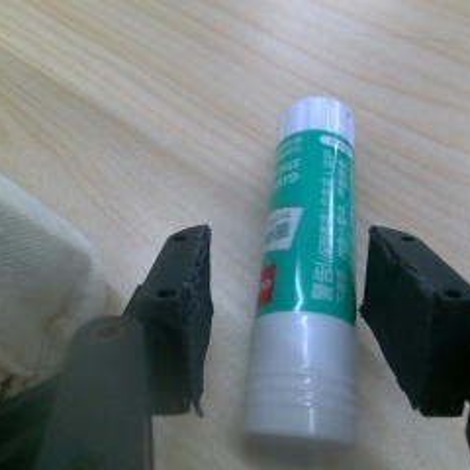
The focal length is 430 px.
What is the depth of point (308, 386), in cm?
8.9
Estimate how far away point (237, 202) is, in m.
0.144
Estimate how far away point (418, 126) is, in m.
0.163
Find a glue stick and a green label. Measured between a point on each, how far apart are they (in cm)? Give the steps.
Glue stick: at (300, 406), depth ≈ 8.8 cm
Green label: at (306, 284), depth ≈ 8.9 cm
Difference in the image plane ≈ 2.5 cm
Depth difference = 8.9 - 8.8 = 0.1 cm
Total distance = sqrt(difference in the image plane^2 + depth difference^2) = sqrt(2.5^2 + 0.1^2) = 2.5 cm
